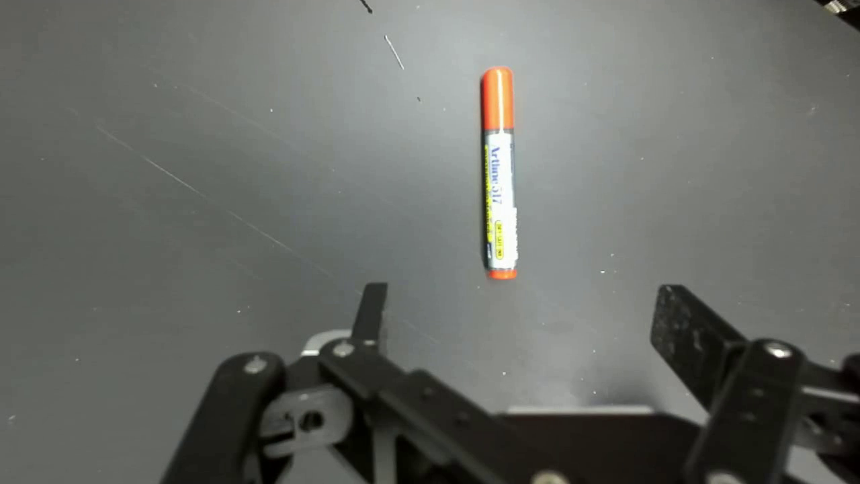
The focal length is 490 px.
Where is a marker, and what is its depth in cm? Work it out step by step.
Pixel: (497, 83)
Edges: (496, 67), (502, 279)
Span in the image = √((502 − 496)² + (279 − 67)²) = 212 px
Actual span ≈ 13.1 cm
Depth = focal length × actual span / span in the image = 490 × 13.1 / 212 = 30.3 cm
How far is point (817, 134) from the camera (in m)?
0.324
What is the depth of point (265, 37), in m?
0.302
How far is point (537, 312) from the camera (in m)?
0.336
